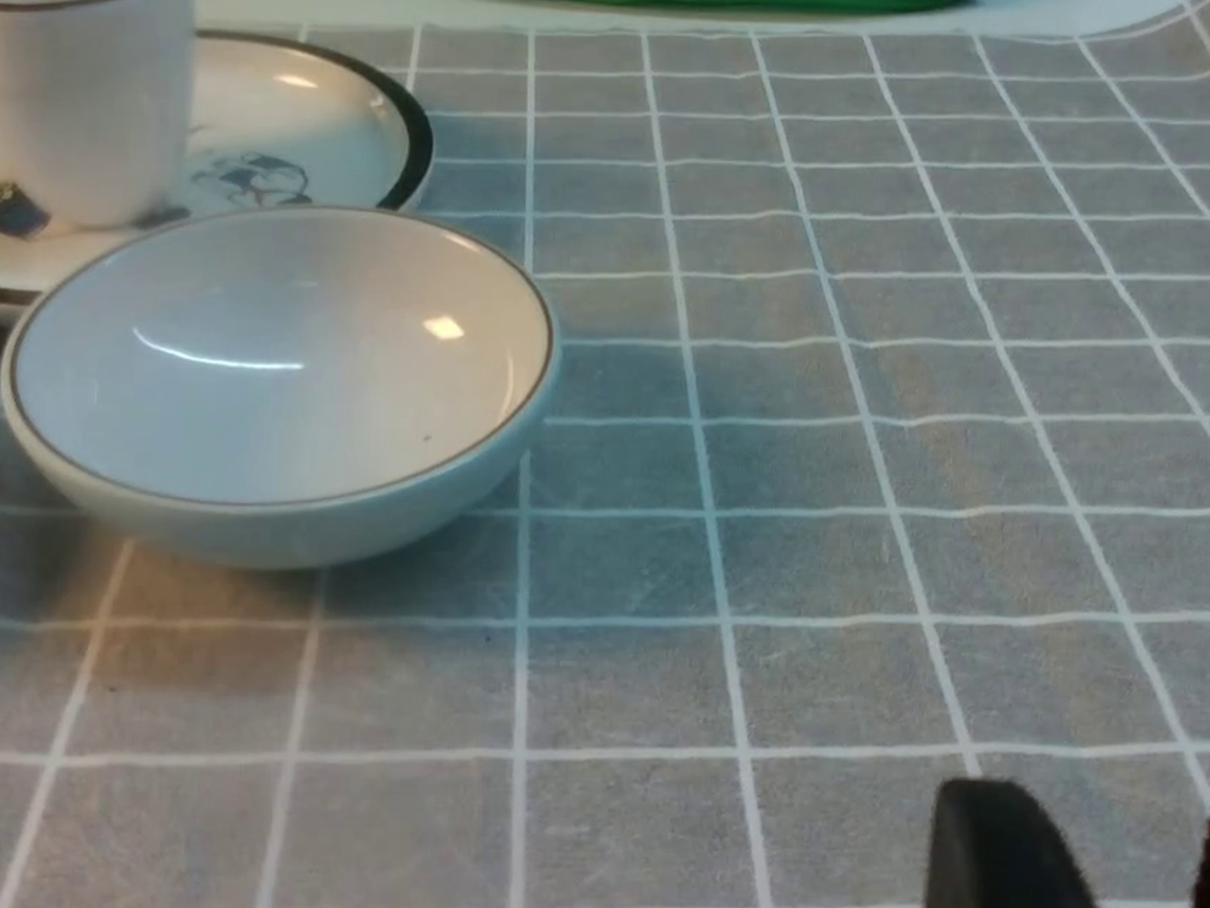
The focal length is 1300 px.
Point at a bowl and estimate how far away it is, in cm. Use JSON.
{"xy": [281, 374], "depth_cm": 36.1}
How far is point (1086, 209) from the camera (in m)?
0.478
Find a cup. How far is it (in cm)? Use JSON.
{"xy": [64, 59], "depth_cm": 37.3}
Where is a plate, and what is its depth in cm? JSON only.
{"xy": [313, 131], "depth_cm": 48.0}
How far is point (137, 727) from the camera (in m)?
0.286
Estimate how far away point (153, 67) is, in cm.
39.2
